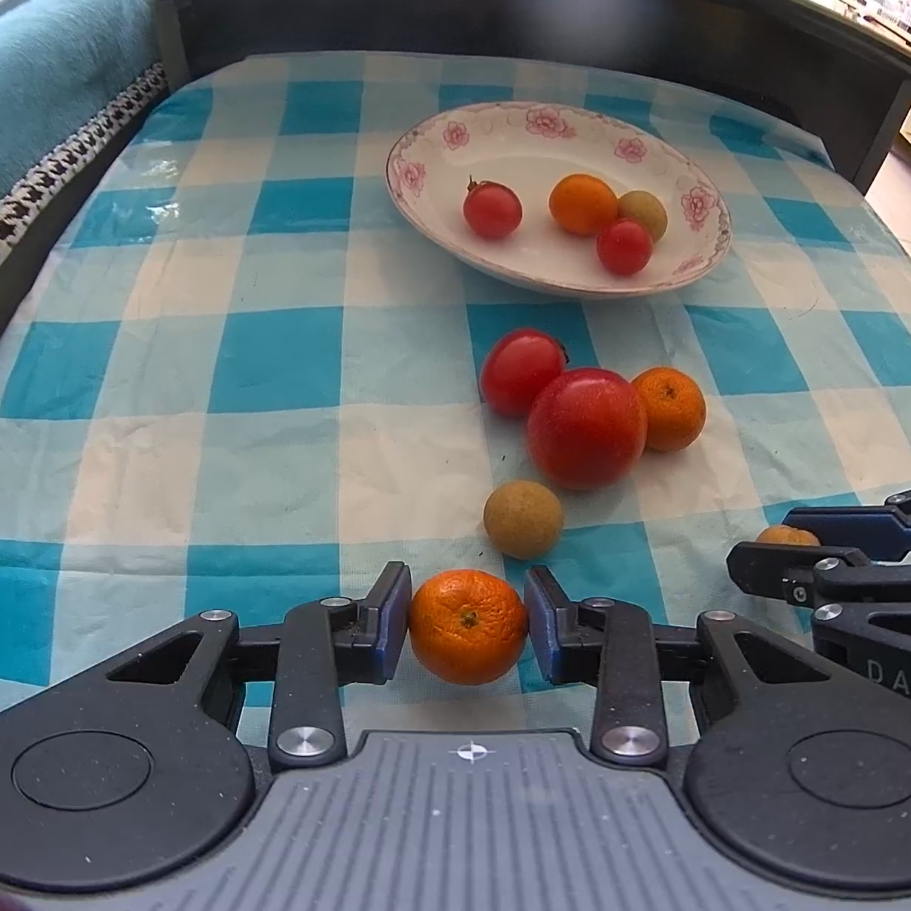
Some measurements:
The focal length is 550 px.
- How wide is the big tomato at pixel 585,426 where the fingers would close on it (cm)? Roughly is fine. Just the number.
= 4
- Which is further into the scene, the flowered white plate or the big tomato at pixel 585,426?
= flowered white plate
